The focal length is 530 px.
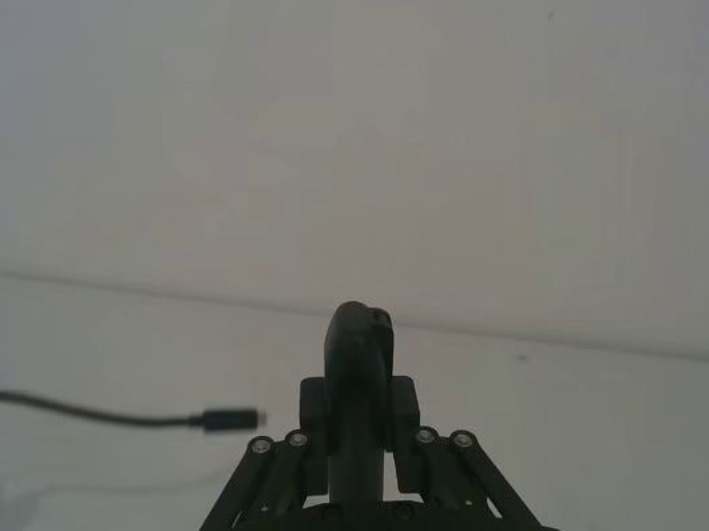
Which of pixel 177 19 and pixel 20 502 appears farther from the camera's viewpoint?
pixel 177 19

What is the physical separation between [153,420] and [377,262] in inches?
11.75

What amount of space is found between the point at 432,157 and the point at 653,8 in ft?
0.730

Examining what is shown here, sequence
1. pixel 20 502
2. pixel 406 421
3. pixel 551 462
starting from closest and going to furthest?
1. pixel 406 421
2. pixel 20 502
3. pixel 551 462

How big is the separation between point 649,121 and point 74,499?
2.001 ft

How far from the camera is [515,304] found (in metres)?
0.623

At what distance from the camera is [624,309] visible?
607 mm

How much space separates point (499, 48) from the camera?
19.56 inches

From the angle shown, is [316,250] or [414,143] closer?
[414,143]

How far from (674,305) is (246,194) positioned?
1.632ft

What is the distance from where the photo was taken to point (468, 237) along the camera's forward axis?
1.940 ft

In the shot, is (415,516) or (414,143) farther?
(414,143)

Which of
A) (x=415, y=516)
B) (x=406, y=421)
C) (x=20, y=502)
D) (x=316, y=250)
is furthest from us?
(x=316, y=250)

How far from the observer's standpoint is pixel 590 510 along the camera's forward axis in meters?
0.430

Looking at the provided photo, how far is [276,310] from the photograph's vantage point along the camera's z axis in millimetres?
659

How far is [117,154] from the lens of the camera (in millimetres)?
609

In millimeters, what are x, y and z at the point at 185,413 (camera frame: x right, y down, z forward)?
(-164, 144, 498)

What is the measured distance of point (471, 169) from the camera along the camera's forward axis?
0.554m

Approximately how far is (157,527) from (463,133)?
450mm

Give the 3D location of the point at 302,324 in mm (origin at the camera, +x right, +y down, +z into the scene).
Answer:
(-63, 71, 634)

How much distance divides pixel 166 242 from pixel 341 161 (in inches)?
9.95

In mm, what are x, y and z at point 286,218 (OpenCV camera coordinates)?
(-79, -54, 615)

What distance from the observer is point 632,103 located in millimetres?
503
